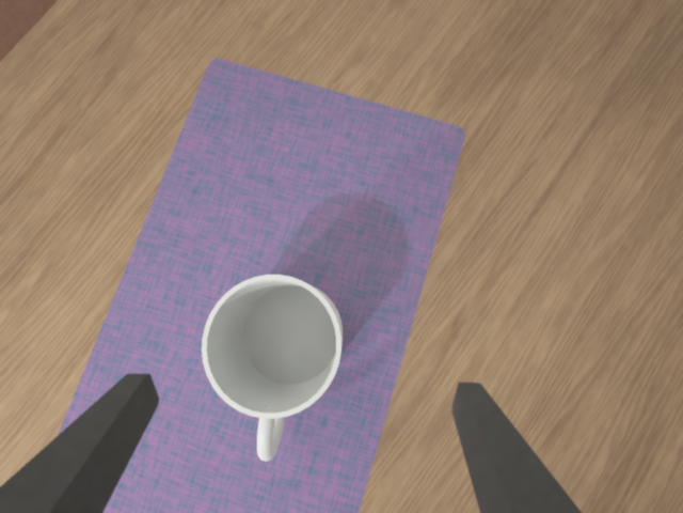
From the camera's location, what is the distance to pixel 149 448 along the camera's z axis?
10.84 inches

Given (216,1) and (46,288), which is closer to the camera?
(46,288)

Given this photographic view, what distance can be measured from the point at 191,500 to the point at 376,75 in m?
0.40

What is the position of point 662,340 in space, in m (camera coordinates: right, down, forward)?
(0.269, 0.070, 0.281)

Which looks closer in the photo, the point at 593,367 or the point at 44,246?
the point at 593,367

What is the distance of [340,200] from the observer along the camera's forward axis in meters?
0.30

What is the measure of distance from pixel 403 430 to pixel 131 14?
0.47m

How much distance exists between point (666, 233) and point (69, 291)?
20.74 inches

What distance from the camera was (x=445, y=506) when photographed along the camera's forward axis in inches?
10.48

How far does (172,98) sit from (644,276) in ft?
1.49

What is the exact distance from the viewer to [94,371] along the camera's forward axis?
28.5cm

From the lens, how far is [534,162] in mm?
305

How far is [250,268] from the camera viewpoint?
0.29m

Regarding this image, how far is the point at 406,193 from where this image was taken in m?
0.30

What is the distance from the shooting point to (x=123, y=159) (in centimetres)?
31.1

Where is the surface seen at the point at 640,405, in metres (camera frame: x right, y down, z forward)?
(0.245, 0.122, 0.274)

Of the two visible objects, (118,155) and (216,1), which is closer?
(118,155)

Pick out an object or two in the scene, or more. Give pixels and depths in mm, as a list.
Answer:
- mug (272, 351): 281 mm
